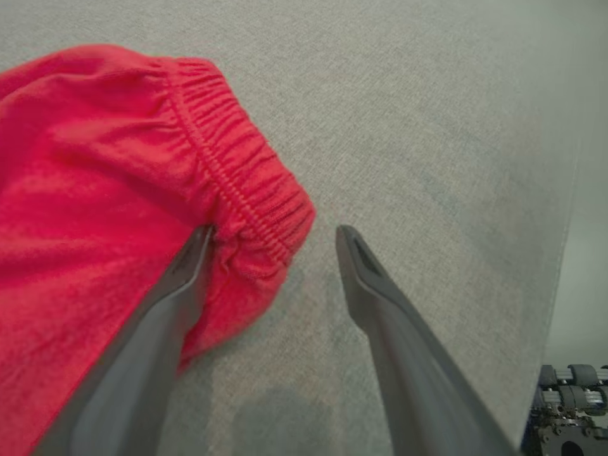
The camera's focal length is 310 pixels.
Input: How far is the spot at pixel (412, 327) from me, looking through this camera in inches? Just the number.
Output: 2.9
Input: Range to the spot at pixel (398, 251) in inches? Just the number.
Output: 5.8
Input: Give a pixel on a red garment, and its distance along the optical axis in inches.
Output: (19, 222), 3.9 inches
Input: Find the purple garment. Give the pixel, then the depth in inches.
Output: Not in this picture.
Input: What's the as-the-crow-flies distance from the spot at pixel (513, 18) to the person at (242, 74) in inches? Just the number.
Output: No person in view.
